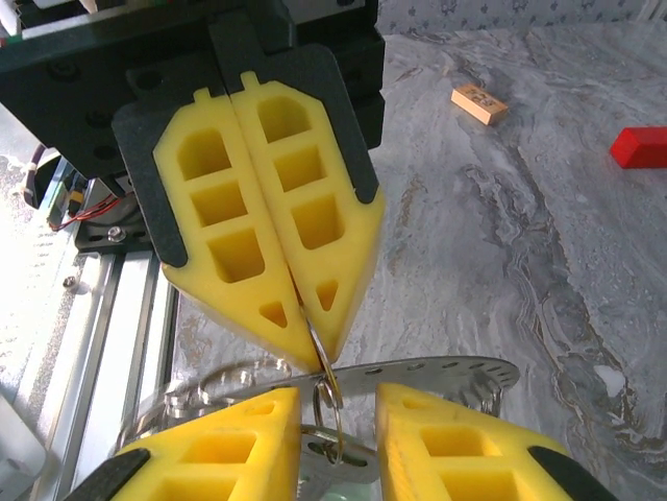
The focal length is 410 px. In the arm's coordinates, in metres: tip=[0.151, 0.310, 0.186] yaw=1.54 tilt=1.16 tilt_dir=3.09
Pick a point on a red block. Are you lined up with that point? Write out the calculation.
Red block: pixel (640, 146)
Going straight down, the gripper lands: below the picture
Offset right in the picture: about 0.300 m
Offset up in the picture: about 0.291 m
Picture right, in the arm's axes = (cos(yaw), sin(yaw)) = (cos(1.54), sin(1.54)) = (0.031, 1.000)
Picture up, in the arm's axes = (-sin(yaw), cos(yaw)) = (-1.000, 0.031)
Move = offset right * picture right + offset up * picture up = 0.300 * (0.031, 1.000) + 0.291 * (-1.000, 0.031) = (-0.282, 0.309) m
Target = tip + move = (0.151, 0.310) + (-0.282, 0.309) = (-0.131, 0.619) m
Distance to move = sqrt((-0.282)^2 + 0.309^2) = 0.418 m
Lined up (within 0.02 m)? 0.418 >= 0.02, so no
